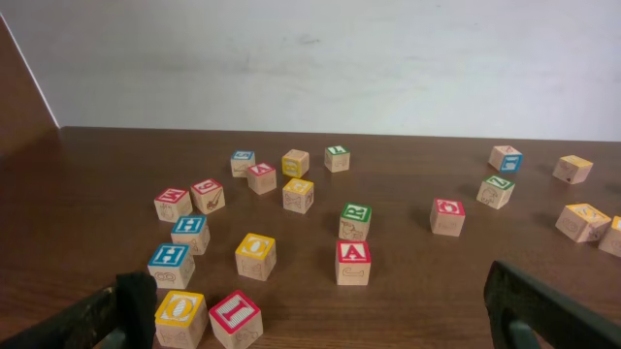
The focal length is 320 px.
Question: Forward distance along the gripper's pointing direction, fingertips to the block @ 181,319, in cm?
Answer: Still 9.4 cm.

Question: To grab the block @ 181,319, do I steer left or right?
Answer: Looks like left.

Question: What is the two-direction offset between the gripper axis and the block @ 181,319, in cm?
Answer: You'd move 9.7 cm left and 13.0 cm down.

